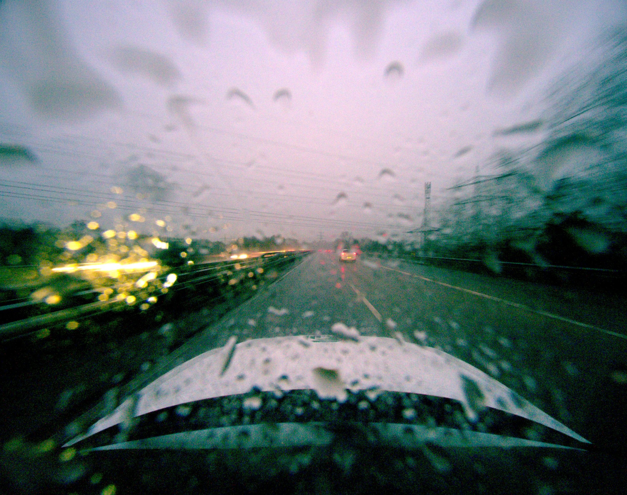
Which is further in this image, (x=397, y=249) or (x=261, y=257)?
(x=397, y=249)

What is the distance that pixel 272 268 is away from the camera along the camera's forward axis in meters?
16.4

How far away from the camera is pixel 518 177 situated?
1497 cm

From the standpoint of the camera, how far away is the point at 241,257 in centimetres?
3229

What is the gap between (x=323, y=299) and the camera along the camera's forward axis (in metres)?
7.14

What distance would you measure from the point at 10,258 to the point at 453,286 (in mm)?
28010

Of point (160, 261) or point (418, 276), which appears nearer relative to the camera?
point (160, 261)

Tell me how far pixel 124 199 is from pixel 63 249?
72.7ft

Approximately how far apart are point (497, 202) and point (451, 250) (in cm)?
609

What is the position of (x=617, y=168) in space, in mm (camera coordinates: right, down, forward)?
(14519, -3693, 11360)

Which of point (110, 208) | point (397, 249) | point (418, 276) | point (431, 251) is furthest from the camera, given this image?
point (397, 249)

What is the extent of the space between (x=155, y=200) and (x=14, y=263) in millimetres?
20373

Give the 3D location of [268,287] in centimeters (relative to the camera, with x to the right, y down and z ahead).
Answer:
(-197, 164, 938)

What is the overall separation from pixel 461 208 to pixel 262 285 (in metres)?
24.7

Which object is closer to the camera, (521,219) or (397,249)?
(521,219)

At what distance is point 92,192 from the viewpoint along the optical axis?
436 centimetres

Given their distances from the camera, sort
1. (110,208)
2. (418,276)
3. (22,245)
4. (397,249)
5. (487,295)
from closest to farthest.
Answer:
(110,208)
(487,295)
(418,276)
(22,245)
(397,249)

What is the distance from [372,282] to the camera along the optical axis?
34.8ft

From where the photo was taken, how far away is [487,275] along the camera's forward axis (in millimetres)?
12106

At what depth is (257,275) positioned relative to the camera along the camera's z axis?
39.1ft

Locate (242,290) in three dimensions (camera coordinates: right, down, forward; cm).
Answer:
(-287, 166, 895)

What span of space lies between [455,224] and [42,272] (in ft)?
120

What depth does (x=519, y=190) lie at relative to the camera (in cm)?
2243
